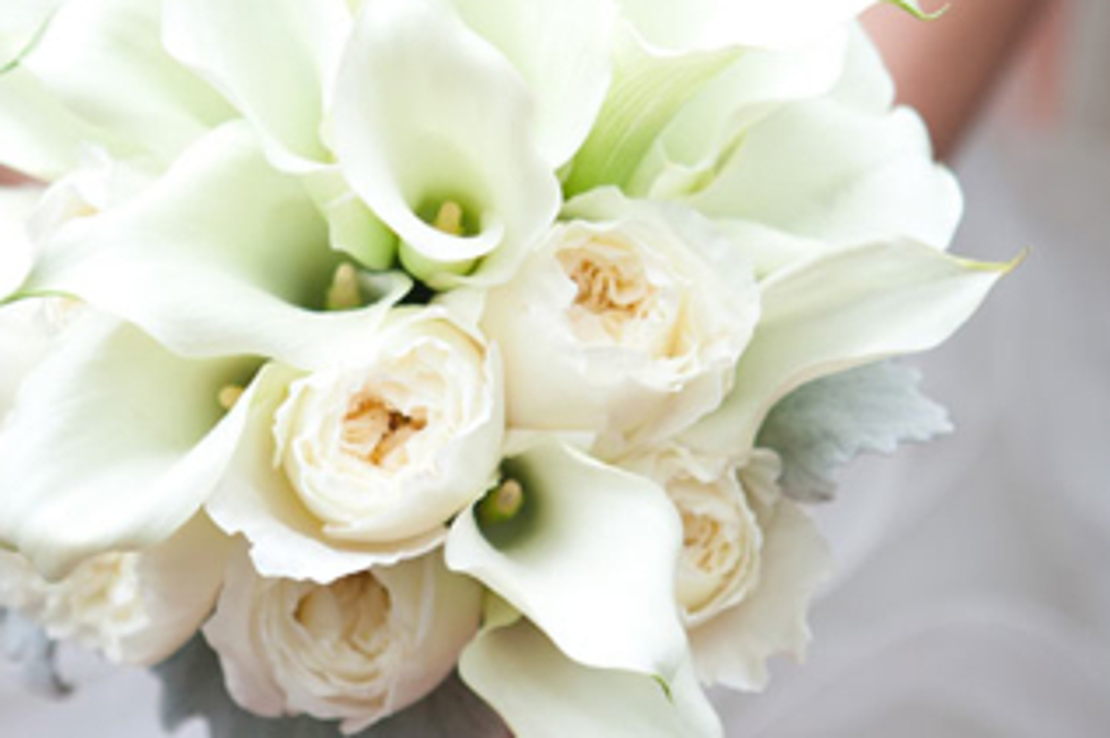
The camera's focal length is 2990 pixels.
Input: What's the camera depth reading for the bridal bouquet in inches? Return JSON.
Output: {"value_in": 25.3}
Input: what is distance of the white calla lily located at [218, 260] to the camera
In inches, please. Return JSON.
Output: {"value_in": 24.9}
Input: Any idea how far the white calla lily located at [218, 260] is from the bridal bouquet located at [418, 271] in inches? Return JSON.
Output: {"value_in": 1.7}
